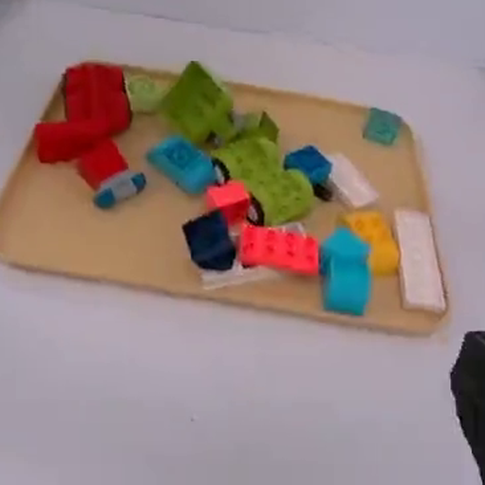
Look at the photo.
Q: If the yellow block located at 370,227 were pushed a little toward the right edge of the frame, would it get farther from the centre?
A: yes
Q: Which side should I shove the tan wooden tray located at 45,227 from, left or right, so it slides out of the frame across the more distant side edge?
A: left
